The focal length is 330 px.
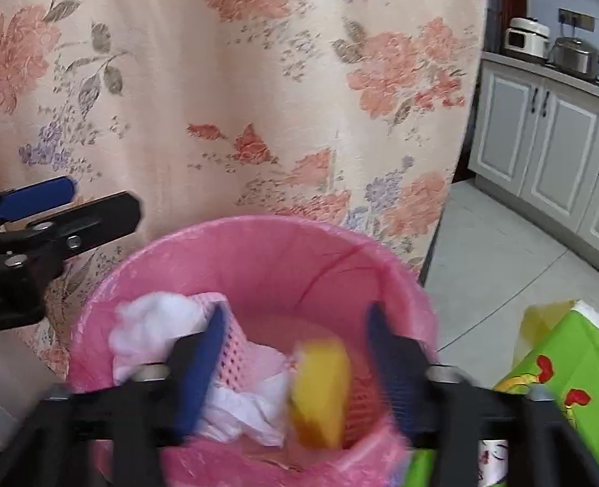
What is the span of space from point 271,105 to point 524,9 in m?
2.199

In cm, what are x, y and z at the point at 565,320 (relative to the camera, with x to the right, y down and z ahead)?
(27.8, 8.5, 25.7)

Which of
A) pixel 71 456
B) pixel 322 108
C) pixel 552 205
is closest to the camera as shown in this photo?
pixel 71 456

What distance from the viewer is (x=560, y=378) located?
20.8 centimetres

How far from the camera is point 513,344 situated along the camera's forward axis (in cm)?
92.3

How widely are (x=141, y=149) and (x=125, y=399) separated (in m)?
0.287

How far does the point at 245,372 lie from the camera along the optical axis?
261 mm

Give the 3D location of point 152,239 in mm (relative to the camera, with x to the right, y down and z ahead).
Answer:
(-167, -3, 352)

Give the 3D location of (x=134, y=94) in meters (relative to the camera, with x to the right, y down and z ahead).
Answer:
(-0.156, -0.139, 0.263)

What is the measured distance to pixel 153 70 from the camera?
0.847 ft

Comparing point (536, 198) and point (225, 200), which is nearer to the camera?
point (225, 200)

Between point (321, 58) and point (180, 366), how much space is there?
29.8 cm

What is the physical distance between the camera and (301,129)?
0.309m

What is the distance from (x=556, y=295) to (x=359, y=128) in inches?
49.24

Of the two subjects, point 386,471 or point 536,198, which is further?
point 536,198

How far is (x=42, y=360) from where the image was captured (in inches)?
10.58

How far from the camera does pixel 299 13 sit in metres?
0.245

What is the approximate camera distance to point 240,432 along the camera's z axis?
188 millimetres

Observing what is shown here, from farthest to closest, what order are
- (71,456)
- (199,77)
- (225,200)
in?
(225,200), (199,77), (71,456)

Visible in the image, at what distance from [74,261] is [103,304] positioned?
0.099 m

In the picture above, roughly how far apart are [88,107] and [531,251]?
1.650 metres

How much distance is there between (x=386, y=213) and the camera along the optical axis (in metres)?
0.473

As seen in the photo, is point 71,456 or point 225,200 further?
point 225,200
